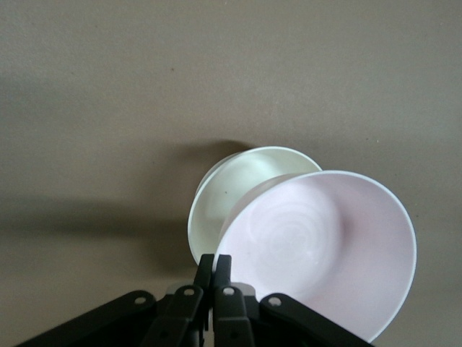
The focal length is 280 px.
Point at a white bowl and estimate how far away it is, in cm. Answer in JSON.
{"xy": [229, 194], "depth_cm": 23.0}
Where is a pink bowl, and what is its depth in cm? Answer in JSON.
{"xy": [325, 243], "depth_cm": 18.6}
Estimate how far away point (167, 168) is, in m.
0.22
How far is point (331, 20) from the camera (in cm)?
22.7
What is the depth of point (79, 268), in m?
0.22
